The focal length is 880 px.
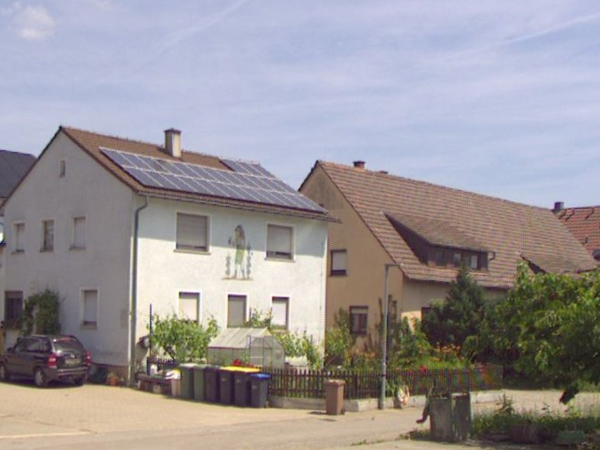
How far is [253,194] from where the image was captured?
114ft

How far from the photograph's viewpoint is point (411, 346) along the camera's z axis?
115 ft

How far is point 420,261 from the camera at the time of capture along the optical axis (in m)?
43.6

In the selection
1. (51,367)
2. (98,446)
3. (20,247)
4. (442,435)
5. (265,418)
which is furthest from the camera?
(20,247)

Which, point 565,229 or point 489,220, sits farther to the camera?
point 565,229

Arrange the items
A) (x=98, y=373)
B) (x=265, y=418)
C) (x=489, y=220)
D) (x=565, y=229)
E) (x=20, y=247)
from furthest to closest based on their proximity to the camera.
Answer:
(x=565, y=229), (x=489, y=220), (x=20, y=247), (x=98, y=373), (x=265, y=418)

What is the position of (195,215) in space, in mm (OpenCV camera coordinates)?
(-3889, -351, 32496)

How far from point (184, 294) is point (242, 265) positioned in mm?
3082

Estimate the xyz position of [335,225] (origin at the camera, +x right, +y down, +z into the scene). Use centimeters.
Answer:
(166, 6, 4513)

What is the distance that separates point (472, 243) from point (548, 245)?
41.4ft

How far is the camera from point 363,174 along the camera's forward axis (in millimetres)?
47877

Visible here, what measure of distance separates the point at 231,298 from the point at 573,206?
5024cm

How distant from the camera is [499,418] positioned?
19098 mm

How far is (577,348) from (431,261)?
27.4 meters

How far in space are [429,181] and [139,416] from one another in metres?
34.3

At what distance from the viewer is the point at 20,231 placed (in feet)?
115

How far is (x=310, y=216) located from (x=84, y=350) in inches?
476

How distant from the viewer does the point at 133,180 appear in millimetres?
30347

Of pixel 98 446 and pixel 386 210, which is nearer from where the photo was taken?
pixel 98 446

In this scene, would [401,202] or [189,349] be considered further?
[401,202]

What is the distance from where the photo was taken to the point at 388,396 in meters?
26.0

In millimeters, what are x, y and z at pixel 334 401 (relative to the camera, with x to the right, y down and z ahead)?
(927, 4676, 24226)

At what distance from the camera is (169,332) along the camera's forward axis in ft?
97.5
